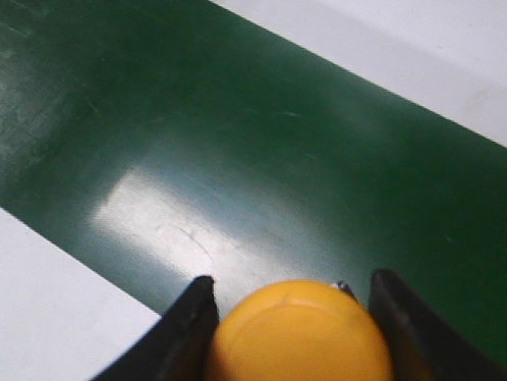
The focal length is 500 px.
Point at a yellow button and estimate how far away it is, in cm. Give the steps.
Pixel: (301, 357)
Edges: (210, 356), (389, 356)
Size in pixels = 389 − 210 = 179 px
Physical size ≈ 3.4 cm
Depth = focal length × physical size ÷ size in pixels = 500 × 3.4 ÷ 179 = 9.5 cm
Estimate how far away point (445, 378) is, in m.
0.072
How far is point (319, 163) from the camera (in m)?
0.238
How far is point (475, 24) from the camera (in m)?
0.334
